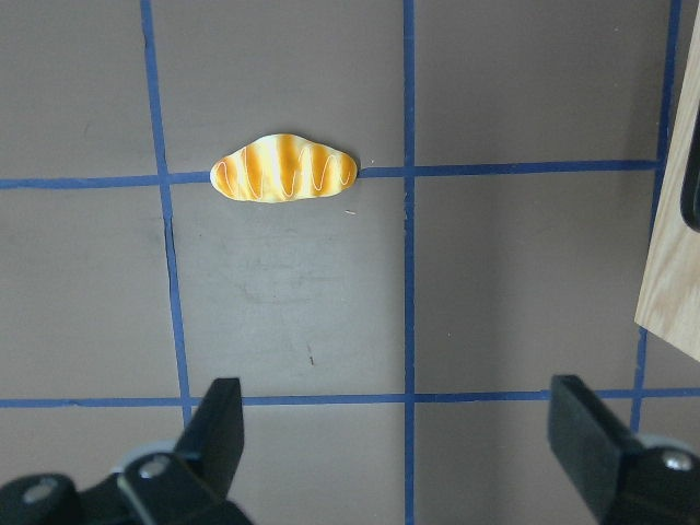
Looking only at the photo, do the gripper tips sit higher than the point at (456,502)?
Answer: yes
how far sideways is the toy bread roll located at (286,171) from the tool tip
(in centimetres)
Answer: 8.6 cm to the left
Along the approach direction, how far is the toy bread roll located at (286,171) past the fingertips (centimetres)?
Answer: ~32.6 cm
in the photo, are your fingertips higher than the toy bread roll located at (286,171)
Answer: no
